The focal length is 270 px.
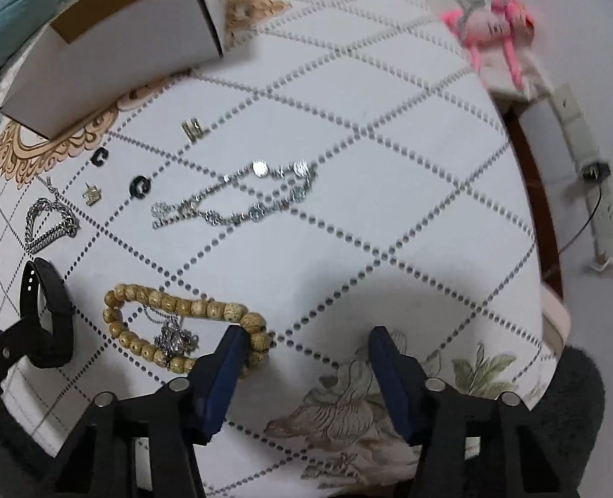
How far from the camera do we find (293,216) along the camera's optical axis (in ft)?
0.43

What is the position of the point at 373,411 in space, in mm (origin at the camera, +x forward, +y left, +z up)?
(118, -34, -82)

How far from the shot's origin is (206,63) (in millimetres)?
145

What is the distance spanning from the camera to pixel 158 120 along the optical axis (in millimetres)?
140

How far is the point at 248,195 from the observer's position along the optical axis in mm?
132

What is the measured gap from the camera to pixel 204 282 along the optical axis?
127mm

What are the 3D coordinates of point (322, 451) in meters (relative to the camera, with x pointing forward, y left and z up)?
(0.115, -0.008, -0.108)

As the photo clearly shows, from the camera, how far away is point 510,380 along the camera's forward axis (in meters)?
0.12

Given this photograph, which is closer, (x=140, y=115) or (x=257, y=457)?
(x=257, y=457)

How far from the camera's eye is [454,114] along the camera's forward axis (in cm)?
13.6

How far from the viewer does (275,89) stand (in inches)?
5.51

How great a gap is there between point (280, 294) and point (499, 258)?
122 millimetres

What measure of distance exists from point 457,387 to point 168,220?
182mm

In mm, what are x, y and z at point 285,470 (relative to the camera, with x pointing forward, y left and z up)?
(113, 12, -123)

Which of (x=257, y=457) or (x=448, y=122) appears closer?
(x=257, y=457)

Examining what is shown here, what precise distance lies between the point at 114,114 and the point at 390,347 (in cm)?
22.5

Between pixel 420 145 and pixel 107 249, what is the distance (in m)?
0.19

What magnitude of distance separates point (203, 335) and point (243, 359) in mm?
29

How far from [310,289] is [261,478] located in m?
0.12

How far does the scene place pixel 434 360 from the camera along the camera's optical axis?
120 mm
